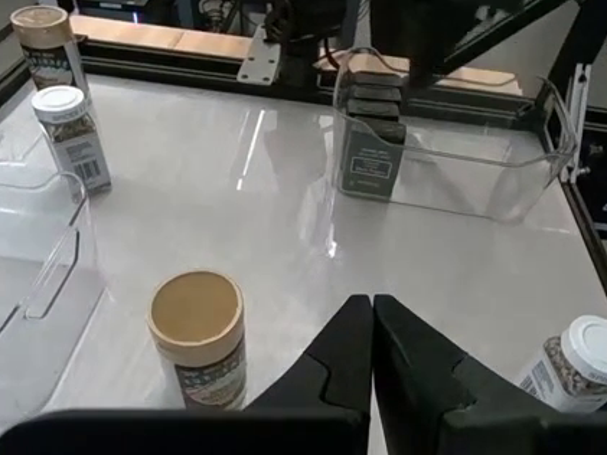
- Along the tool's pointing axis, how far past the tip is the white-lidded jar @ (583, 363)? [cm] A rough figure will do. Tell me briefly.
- About 15 cm along the axis.
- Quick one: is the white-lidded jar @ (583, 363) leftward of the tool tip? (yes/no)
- no
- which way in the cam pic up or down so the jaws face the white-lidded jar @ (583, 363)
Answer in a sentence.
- The answer is down.
